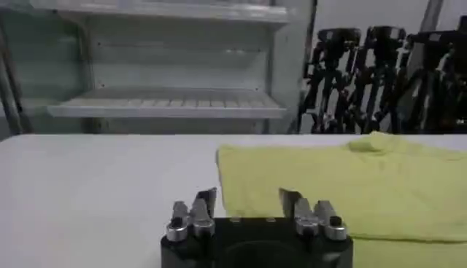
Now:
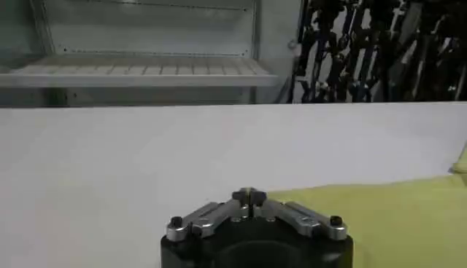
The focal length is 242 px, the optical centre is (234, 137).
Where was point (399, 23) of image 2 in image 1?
[404, 60]
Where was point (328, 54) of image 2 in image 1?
[334, 89]
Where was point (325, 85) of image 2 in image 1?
[332, 118]
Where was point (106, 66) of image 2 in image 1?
[137, 99]
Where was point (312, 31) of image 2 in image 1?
[320, 69]
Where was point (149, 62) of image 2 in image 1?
[173, 96]
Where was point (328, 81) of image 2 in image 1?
[335, 114]
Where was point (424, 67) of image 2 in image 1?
[431, 102]
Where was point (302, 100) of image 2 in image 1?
[312, 131]
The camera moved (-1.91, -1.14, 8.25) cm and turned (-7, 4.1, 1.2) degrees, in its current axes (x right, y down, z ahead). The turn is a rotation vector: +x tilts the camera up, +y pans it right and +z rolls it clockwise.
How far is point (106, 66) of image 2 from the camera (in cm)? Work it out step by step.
In image 1: (137, 99)
Lens distortion: small
Without the rotation = (137, 99) rotated by (7, -4.1, -1.2) degrees = (112, 69)
Shift in x = 112 - 106 = 6 px, too small to triangulate
Depth: about 87.5 cm
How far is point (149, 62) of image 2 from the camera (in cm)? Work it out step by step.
In image 1: (173, 96)
Lens distortion: small
Without the rotation = (173, 96) rotated by (7, -4.1, -1.2) degrees = (151, 65)
Shift in y = 65 - 62 = 3 px, too small to triangulate
Depth: about 95.9 cm
